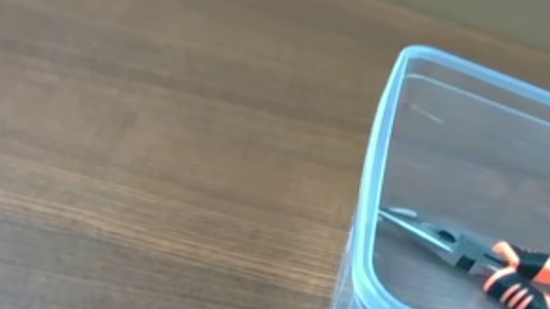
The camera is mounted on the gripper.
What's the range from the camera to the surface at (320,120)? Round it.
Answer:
42 cm
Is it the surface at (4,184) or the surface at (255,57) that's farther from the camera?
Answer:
The surface at (255,57)
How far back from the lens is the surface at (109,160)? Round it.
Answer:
35 cm
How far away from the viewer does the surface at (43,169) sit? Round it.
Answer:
33 cm
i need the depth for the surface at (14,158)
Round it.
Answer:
33 cm
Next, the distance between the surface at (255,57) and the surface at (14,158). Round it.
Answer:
20 cm
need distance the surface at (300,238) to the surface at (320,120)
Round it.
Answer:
11 cm
